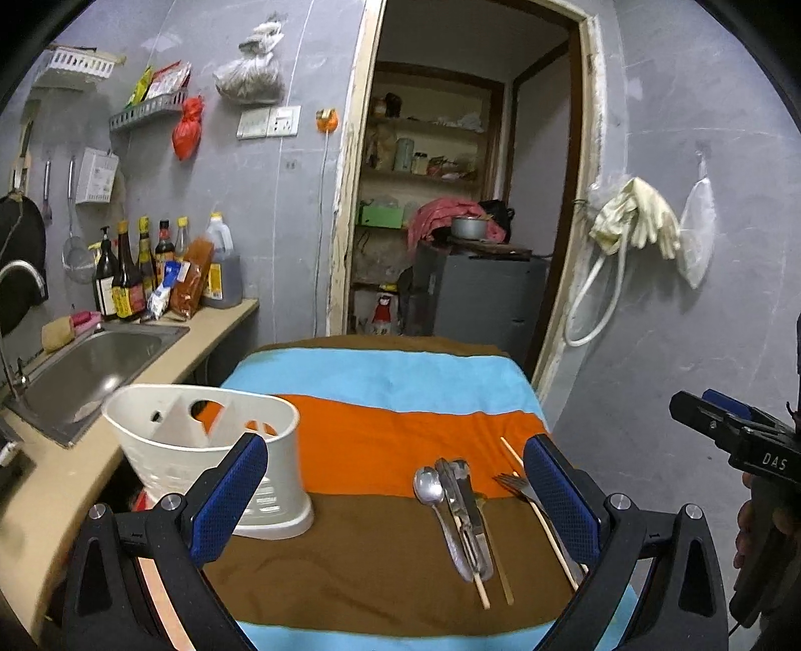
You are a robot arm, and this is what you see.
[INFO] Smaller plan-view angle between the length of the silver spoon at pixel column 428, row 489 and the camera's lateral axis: 68°
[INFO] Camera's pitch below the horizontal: 22°
